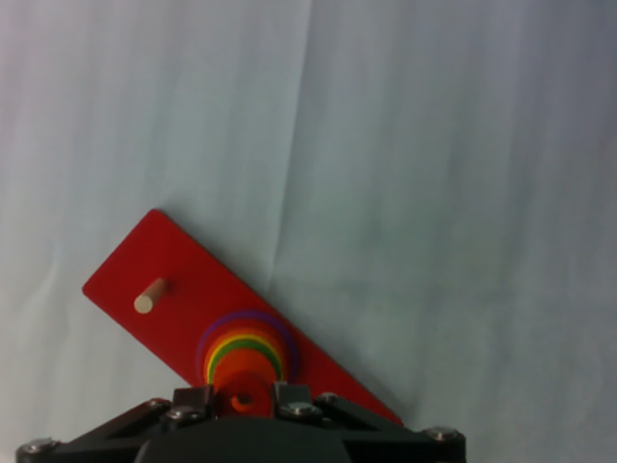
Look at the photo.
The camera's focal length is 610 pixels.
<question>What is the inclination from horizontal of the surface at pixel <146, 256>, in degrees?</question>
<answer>approximately 1°</answer>
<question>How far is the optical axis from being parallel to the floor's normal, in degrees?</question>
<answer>approximately 8°</answer>
